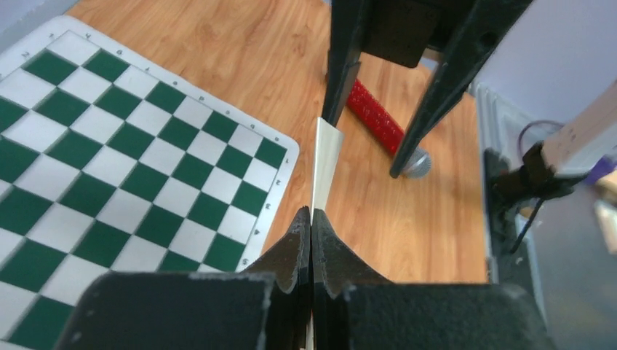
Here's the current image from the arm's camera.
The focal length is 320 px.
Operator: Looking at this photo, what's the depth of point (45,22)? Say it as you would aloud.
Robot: thirty-six centimetres
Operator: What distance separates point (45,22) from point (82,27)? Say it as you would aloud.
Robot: four centimetres
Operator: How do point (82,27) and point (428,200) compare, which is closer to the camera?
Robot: point (82,27)
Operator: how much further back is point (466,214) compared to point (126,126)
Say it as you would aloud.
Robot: twenty-one centimetres
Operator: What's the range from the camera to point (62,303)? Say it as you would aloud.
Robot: twenty-seven centimetres
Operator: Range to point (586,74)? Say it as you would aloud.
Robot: seventy-two centimetres
